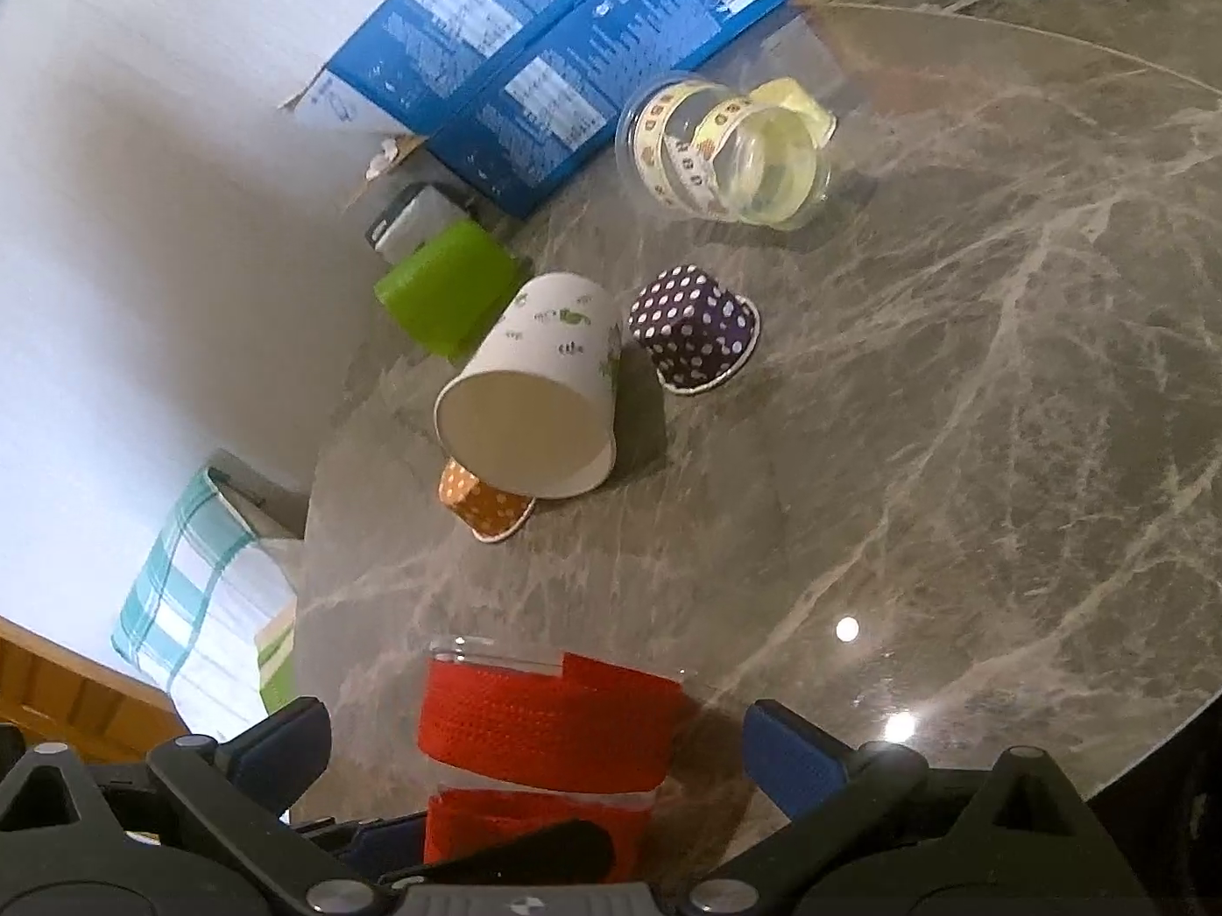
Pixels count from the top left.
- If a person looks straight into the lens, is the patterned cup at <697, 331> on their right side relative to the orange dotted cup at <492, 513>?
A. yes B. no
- B.
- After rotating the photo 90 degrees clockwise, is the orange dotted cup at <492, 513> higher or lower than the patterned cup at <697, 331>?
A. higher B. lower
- A.
